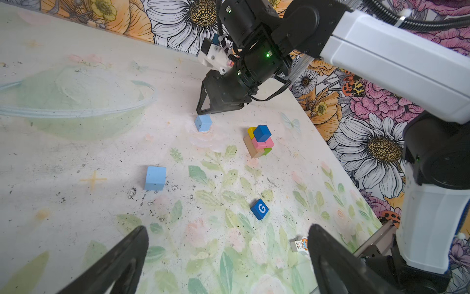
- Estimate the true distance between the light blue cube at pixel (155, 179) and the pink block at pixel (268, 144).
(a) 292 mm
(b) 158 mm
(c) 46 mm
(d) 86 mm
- a
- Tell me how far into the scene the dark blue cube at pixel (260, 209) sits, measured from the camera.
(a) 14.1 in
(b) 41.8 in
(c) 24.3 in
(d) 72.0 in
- a
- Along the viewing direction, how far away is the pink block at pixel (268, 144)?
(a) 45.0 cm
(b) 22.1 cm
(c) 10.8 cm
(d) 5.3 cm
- a
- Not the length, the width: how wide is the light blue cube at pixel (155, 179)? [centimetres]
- 3.1 cm.
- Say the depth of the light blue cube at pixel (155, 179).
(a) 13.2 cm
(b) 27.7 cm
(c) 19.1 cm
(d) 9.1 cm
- b
